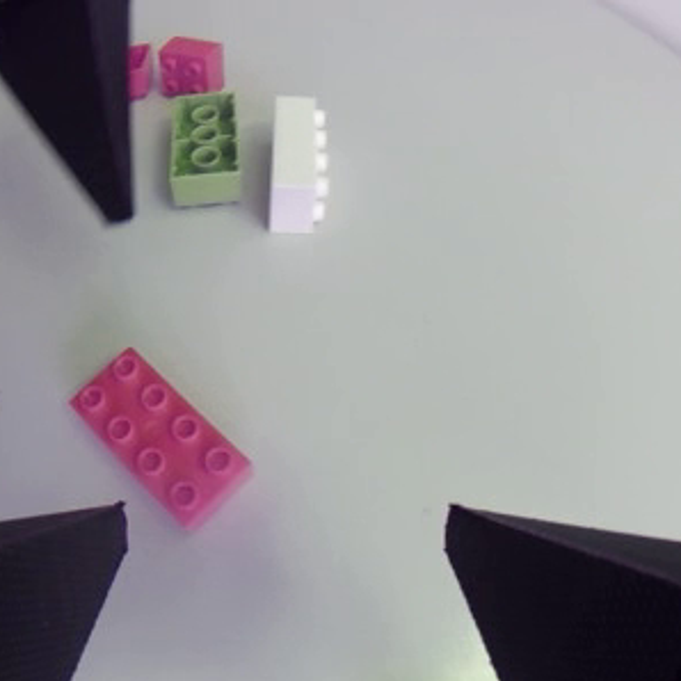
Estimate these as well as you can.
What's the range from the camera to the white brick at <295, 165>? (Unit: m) 0.203 m.
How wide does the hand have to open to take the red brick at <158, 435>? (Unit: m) 0.030 m.
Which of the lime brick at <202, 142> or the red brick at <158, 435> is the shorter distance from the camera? The red brick.
